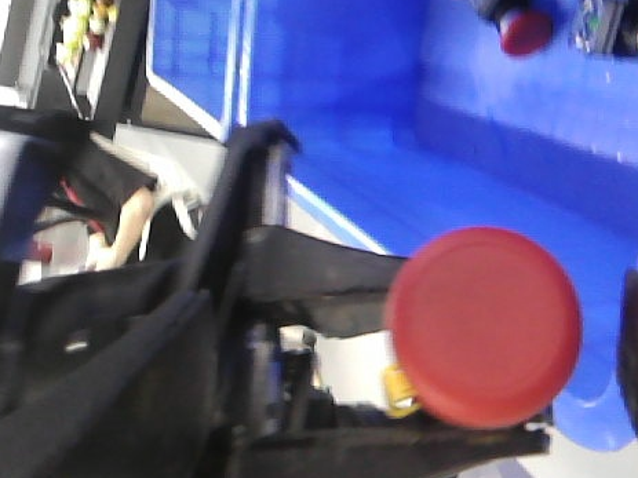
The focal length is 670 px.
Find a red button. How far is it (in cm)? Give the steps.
Position in the image: (482, 307)
Edge pixels: (442, 238), (531, 416)
Size in the image = sqrt((531 - 442)^2 + (416 - 238)^2) = 199 px
Actual size: about 3.4 cm
Distance from the camera = focal length * actual size / size in the image = 670 * 3.4 / 199 = 11.4 cm
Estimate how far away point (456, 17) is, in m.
0.53
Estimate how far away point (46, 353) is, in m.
0.15
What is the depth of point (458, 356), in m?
0.12
